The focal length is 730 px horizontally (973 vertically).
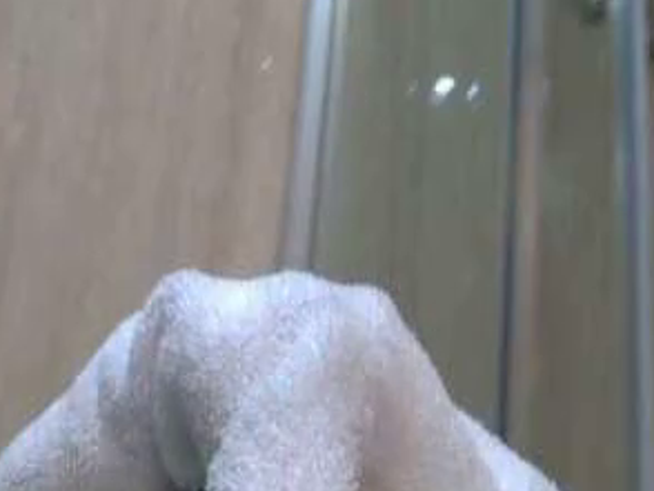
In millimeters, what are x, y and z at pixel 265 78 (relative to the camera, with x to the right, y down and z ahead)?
(-81, -158, 915)

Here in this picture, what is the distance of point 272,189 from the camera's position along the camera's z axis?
871 mm

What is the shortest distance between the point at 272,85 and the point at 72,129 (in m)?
0.264

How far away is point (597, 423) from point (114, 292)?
18.94 inches

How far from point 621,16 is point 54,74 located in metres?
0.556

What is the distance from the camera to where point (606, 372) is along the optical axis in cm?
48.9

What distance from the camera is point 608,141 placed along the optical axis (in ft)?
1.713

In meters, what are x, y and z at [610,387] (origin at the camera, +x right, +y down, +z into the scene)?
(0.178, 0.069, 0.484)

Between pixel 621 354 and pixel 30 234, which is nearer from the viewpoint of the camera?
pixel 621 354

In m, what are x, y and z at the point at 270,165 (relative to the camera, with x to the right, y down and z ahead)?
(-0.072, -0.073, 0.877)

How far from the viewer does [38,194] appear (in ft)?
2.410

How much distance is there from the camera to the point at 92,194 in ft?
2.485

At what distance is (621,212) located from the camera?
0.508 m

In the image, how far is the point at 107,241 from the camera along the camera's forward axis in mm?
756

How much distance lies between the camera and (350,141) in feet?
2.806

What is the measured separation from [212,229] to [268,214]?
3.01 inches

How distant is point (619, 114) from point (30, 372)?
1.813ft

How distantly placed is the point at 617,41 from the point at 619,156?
6.0 cm

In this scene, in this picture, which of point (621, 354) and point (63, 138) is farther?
point (63, 138)

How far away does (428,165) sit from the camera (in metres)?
0.721

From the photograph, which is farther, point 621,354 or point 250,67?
point 250,67
